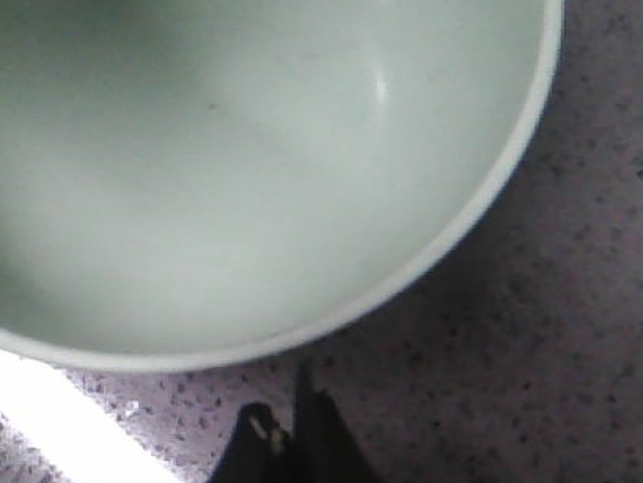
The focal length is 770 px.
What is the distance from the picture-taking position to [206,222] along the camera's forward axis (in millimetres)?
176

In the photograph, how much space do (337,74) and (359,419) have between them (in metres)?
0.08

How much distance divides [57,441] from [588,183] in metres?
0.13

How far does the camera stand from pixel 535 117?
0.12 meters

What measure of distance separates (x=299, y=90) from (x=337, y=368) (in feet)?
0.22

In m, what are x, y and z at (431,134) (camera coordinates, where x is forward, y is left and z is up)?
(0.163, -0.023, 0.022)

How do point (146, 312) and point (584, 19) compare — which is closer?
point (146, 312)

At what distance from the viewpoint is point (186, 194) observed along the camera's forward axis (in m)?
0.18

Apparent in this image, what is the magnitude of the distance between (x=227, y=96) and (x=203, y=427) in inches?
3.07

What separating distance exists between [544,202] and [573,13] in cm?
4.9

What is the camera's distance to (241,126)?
0.18 meters

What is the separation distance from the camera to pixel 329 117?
7.19 inches

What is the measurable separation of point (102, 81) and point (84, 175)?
1.02 inches

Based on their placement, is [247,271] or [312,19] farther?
[312,19]

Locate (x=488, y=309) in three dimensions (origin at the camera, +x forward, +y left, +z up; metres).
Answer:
(0.174, -0.037, -0.015)

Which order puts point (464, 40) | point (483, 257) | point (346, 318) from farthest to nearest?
point (483, 257) → point (464, 40) → point (346, 318)

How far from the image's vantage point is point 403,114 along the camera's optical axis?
175 mm

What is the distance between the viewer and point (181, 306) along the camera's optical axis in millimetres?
162

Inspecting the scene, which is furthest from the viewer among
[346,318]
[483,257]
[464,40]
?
[483,257]

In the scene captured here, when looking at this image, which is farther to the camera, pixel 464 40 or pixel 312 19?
pixel 312 19

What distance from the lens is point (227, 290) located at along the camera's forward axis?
165 mm

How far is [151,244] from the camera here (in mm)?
173

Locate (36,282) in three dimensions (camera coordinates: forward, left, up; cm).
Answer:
(15.5, 5.8, -0.8)
